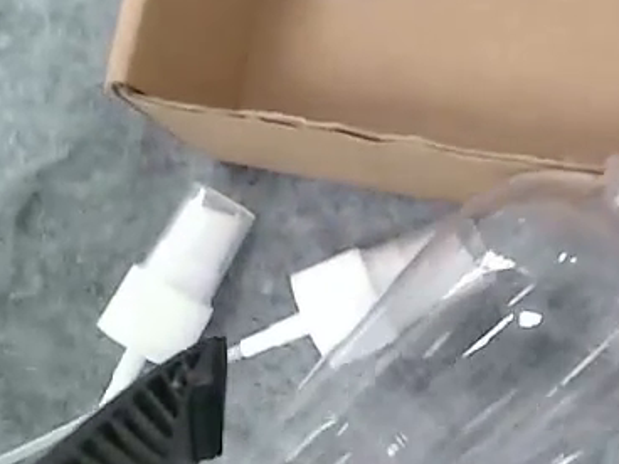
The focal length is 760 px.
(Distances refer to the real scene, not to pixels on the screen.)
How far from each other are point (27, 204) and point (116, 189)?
3.4 centimetres

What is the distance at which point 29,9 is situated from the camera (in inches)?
11.55

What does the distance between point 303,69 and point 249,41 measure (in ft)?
0.072

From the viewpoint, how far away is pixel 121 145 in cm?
27.0

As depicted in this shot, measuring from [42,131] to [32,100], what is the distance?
0.046 feet

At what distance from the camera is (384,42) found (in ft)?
0.853

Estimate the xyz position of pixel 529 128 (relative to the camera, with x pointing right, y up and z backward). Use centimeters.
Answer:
(7.0, 3.3, -24.4)

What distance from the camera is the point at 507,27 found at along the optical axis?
253 mm

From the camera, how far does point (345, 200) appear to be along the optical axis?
236 mm

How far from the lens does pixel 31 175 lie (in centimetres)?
27.4

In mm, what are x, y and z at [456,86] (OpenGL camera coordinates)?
(49, 48, -252)

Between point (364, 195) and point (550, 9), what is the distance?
0.089 meters

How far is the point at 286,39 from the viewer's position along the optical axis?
26.8cm

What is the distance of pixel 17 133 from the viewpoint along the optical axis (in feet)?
0.917

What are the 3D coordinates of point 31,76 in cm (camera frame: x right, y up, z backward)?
(-10.4, 5.8, -28.6)

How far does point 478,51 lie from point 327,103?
0.174 ft

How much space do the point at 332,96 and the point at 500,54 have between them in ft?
0.188

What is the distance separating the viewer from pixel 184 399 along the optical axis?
11.5 cm
